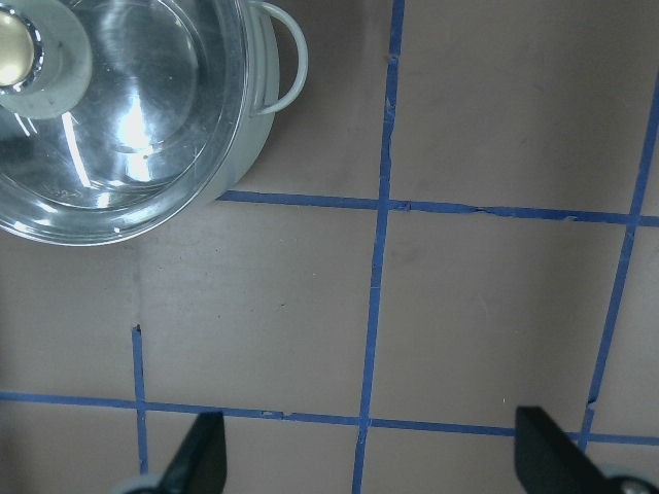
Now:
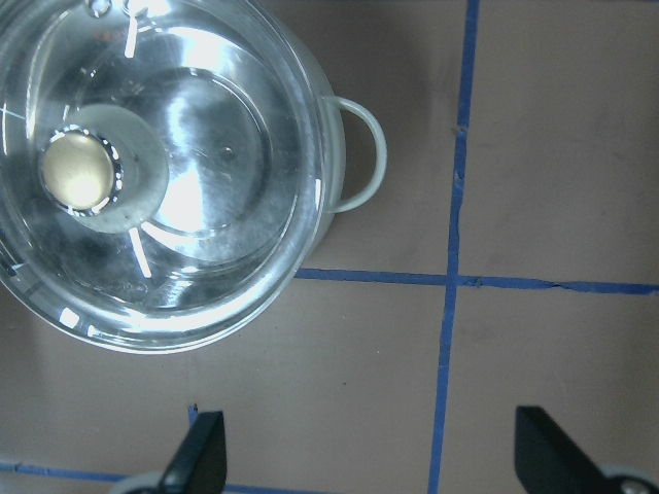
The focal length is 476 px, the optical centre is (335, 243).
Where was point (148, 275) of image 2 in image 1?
[85, 184]
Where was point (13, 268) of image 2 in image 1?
out of view
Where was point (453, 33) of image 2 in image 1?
out of view
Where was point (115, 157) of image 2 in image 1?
[37, 39]
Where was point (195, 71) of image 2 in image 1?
out of view
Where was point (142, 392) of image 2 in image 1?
[86, 314]
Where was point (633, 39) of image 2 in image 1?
out of view
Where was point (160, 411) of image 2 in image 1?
[104, 332]
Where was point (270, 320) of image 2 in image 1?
[210, 243]
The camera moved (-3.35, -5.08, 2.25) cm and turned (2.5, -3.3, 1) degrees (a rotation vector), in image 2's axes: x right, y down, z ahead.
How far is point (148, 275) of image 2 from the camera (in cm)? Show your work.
In image 1: (85, 184)
Lens distortion: small
With the camera's turn undone = (85, 184) rotated by (-2.5, 3.3, -1) degrees = (119, 210)
Disparity in y = 210 − 275 = -65 px
Pixels from centre = 210 − 243 = -33 px
Depth = (focal length × move down − pixels from centre × move ahead) ÷ disparity = (476 × (-5.08) − (-33) × 2.25) ÷ (-65) = (-2418.08 − (-74.25)) ÷ (-65) = -2343.83 ÷ (-65) = 36.1 cm
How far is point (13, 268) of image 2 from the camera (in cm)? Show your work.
In image 1: out of view, so can't triangulate
Depth by eye ≈ 31.1 cm
